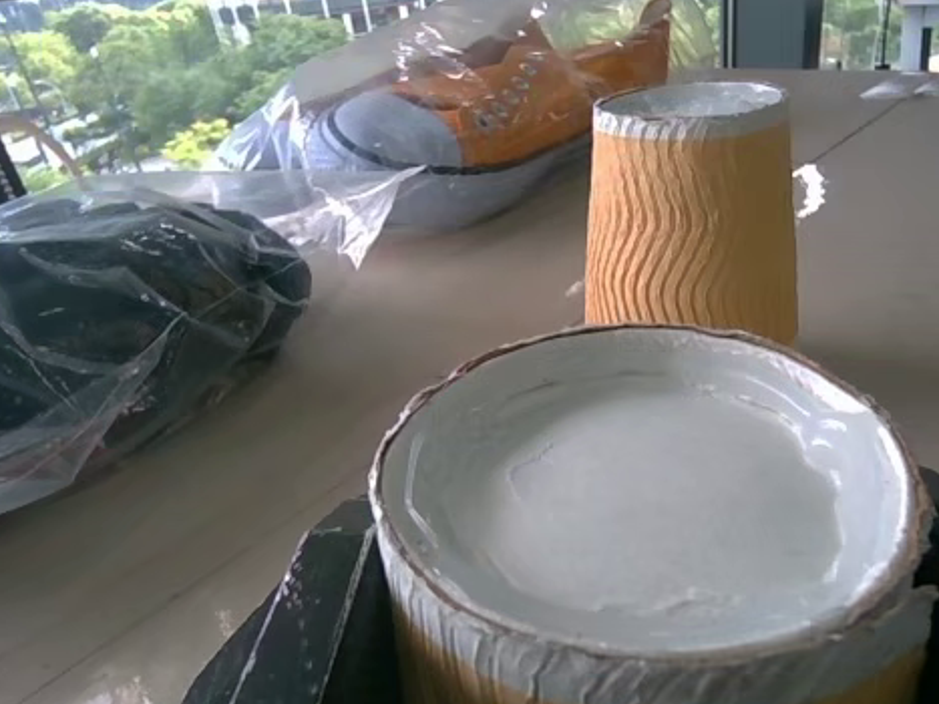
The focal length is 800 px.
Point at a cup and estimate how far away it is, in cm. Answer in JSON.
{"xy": [652, 630], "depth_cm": 6.1}
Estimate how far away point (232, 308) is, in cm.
24.2
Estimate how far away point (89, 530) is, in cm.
20.6
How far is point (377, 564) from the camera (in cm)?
7.8
